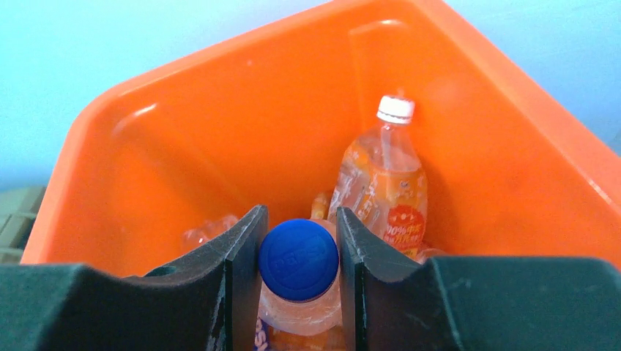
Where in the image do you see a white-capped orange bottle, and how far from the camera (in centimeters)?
[385, 182], 27.6 centimeters

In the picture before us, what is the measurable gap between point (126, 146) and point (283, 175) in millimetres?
164

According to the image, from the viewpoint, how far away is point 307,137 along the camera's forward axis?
1.128 feet

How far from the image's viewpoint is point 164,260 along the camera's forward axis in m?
0.27

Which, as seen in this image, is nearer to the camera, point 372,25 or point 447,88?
point 447,88

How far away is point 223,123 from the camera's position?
304mm

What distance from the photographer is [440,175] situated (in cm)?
28.0

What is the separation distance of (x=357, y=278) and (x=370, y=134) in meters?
0.25

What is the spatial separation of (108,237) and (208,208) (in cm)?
13.2

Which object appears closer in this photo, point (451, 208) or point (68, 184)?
point (68, 184)

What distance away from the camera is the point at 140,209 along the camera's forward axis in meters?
0.26

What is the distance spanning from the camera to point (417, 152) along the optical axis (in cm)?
30.4

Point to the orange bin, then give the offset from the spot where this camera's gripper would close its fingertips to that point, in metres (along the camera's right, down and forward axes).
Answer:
(220,131), offset (-0.088, -0.061, 0.161)

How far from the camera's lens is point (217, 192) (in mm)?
360

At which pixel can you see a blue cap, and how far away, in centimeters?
[299,259], 11.0 centimeters

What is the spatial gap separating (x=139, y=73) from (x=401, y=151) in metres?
0.32

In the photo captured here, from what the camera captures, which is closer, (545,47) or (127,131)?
(127,131)

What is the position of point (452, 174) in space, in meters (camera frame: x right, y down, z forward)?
(0.112, 0.000, 0.260)

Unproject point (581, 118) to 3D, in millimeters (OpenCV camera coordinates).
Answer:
(381, -79, 451)

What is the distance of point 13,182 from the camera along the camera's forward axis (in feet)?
1.75
